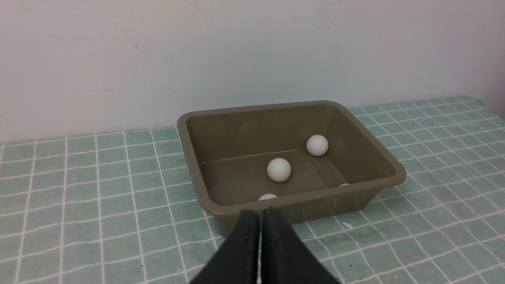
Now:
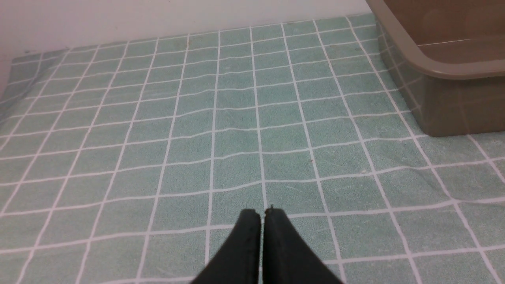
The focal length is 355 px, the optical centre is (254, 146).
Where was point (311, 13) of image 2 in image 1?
[148, 123]
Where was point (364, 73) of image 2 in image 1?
[186, 183]
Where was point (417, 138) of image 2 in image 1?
[215, 239]
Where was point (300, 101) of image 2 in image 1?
[136, 212]
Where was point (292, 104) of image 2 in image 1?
[130, 214]
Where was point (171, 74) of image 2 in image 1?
[18, 186]
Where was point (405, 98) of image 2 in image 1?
hidden
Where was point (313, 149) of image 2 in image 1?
[144, 255]
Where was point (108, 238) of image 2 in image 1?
out of view
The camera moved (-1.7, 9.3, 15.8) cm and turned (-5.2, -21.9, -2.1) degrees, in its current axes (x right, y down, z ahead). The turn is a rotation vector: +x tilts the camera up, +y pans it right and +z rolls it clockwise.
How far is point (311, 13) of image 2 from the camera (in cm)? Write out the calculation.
In image 1: (148, 123)
Lens distortion: small
With the camera's turn undone = (148, 123) rotated by (5.2, 21.9, 2.1) degrees = (288, 90)
Disparity in y = 90 - 13 = 77 px
Pixels from centre = 90 - 146 = -56 px
Depth = (focal length × move down - pixels from centre × move ahead) / disparity = (355 × 9.3 - (-56) × 15.8) / 77 = (3301.5 - (-884.8)) / 77 = 4186.3 / 77 = 54.4 cm
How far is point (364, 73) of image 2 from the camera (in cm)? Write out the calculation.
In image 1: (186, 183)
Lens distortion: small
With the camera's turn undone = (186, 183) rotated by (5.2, 21.9, 2.1) degrees = (323, 150)
Disparity in y = 150 - 73 = 77 px
Pixels from centre = 150 - 146 = 4 px
Depth = (focal length × move down - pixels from centre × move ahead) / disparity = (355 × 9.3 - 4 × 15.8) / 77 = (3301.5 - 63.2) / 77 = 3238.3 / 77 = 42.1 cm
